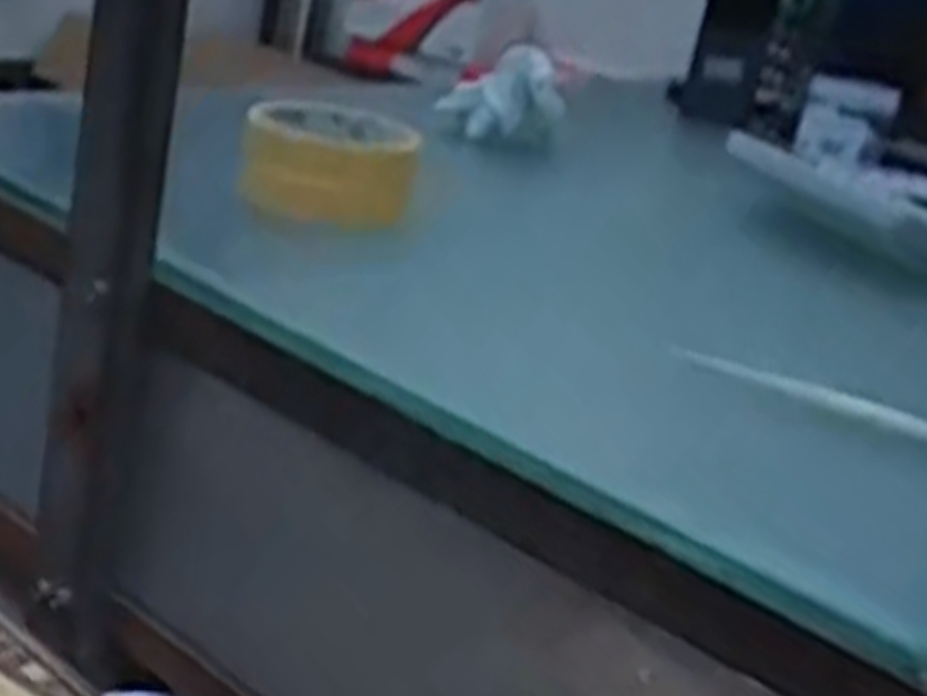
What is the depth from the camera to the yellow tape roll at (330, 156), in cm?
78.8
